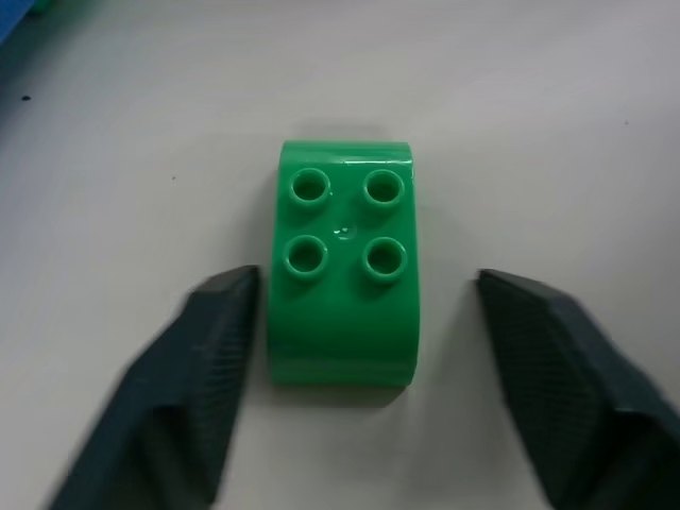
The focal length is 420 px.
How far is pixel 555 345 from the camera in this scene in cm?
7.0

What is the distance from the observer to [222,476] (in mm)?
72

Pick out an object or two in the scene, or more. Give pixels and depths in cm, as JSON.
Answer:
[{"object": "green block", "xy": [344, 277], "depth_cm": 8.3}]

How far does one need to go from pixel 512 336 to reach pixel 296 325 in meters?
0.044

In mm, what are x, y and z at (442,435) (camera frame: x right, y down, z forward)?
(22, 39, 90)

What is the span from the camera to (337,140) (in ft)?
0.364

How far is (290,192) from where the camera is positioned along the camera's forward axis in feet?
0.284

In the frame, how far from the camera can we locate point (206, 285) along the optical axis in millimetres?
83

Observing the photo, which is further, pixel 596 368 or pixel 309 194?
pixel 309 194

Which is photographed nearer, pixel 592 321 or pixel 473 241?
pixel 592 321

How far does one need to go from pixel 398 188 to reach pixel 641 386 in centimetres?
5.3

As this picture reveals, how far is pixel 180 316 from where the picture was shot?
72 mm

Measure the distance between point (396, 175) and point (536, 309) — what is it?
0.038m

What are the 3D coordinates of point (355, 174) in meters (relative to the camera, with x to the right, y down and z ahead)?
(0.003, -0.017, 0.090)

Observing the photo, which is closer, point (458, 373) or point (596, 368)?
point (596, 368)

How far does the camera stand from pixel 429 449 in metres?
0.089

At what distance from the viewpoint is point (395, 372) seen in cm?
8.5

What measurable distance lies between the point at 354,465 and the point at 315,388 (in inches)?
0.71
